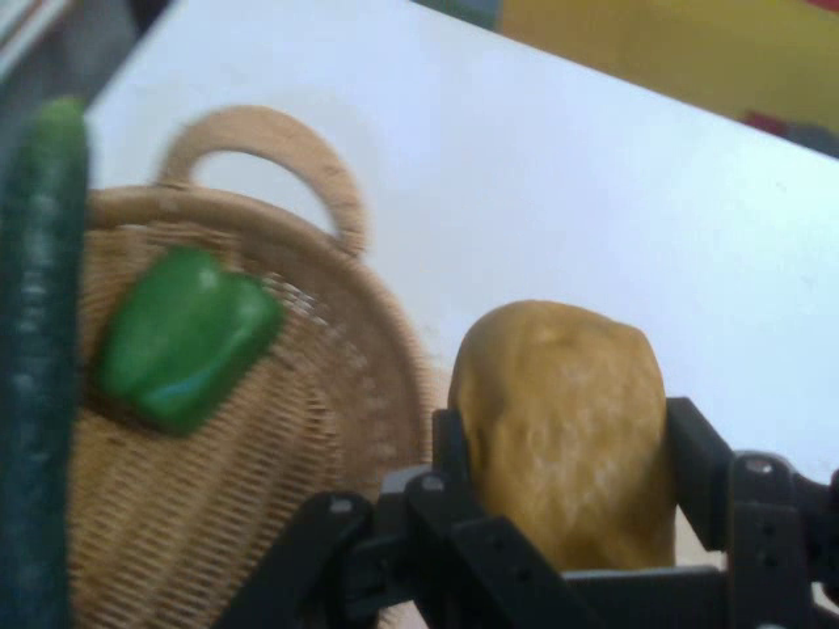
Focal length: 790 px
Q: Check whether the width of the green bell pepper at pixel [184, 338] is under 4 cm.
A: No.
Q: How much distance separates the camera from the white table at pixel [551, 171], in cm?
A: About 49.7 cm.
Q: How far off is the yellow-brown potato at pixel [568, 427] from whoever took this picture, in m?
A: About 0.164 m.
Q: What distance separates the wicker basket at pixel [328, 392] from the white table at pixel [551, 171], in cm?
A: About 20.0 cm.
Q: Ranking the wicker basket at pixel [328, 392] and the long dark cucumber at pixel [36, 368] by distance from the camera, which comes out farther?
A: The wicker basket.
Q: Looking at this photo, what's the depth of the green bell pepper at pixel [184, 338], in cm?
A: About 36.6 cm.
